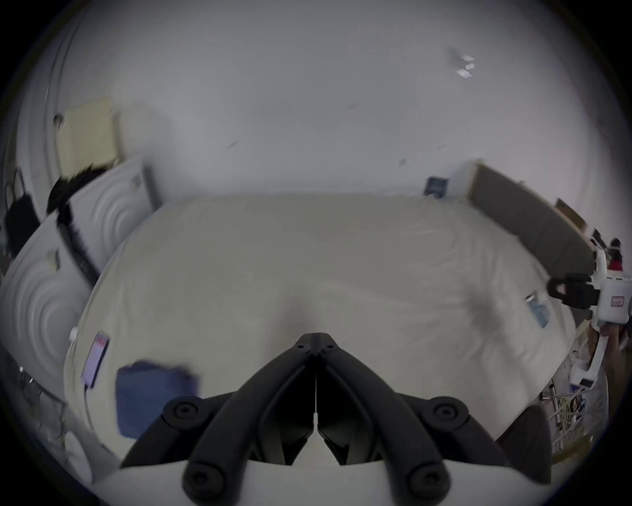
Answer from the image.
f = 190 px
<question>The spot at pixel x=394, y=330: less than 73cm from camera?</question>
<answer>Yes.</answer>
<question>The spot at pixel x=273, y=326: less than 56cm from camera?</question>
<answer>Yes.</answer>
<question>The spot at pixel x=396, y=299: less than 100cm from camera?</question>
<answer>Yes.</answer>
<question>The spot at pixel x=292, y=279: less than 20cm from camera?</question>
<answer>No.</answer>
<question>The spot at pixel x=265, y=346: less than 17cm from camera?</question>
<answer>No.</answer>
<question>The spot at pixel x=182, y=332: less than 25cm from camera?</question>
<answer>No.</answer>
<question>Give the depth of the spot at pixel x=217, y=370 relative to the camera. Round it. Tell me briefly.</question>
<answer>The spot at pixel x=217, y=370 sits about 31cm away.</answer>
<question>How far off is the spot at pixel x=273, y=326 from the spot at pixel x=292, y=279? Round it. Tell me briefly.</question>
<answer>~16cm</answer>
